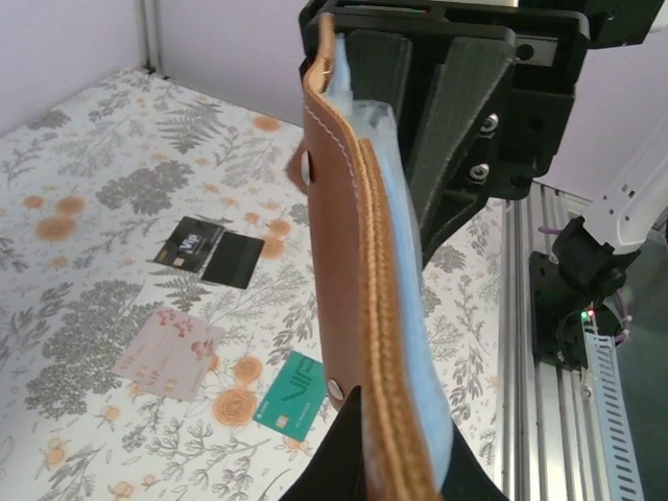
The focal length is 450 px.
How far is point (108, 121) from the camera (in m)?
0.669
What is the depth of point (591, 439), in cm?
50.3
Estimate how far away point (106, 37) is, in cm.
71.9
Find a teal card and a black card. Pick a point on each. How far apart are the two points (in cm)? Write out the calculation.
Teal card: at (297, 391), depth ≈ 45.6 cm
Black card: at (184, 253), depth ≈ 53.9 cm
Gap across the image ≈ 20.7 cm
Depth gap = 53.9 - 45.6 = 8.3 cm
Distance = sqrt(gap across the image^2 + depth gap^2) = sqrt(20.7^2 + 8.3^2) = 22.3 cm
